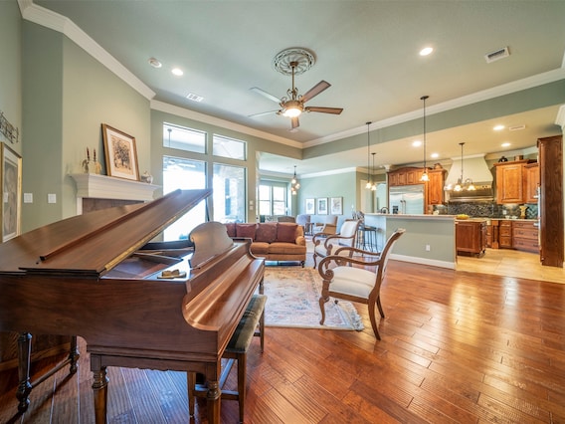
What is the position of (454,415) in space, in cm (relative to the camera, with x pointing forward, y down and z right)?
(136, 122, 103)

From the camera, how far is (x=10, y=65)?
2.25 meters

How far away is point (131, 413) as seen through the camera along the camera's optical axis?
1.41m

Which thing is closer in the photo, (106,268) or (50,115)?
(106,268)

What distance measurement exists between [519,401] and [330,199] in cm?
867

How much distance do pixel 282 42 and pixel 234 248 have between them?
270cm

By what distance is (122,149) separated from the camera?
3.72m

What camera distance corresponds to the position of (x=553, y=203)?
428 cm

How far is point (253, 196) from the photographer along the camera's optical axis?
20.2 feet

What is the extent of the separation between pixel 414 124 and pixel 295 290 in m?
4.35

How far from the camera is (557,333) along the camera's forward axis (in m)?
2.18

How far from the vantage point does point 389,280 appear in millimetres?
3865

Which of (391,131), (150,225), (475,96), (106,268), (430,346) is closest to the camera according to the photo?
(106,268)

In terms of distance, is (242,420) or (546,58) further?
(546,58)

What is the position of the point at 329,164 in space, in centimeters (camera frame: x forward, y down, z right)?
(833, -172, 174)

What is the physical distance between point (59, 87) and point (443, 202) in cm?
931

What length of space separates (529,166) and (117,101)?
943cm

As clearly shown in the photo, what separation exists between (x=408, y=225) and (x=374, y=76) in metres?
3.27

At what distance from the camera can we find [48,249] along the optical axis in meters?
1.23

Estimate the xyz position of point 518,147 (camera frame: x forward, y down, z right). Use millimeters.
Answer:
(6143, -1754, 6461)

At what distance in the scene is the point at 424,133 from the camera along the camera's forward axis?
16.1 ft

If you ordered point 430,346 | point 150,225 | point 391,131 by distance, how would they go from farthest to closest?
point 391,131 → point 430,346 → point 150,225

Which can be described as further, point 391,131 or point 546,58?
point 391,131
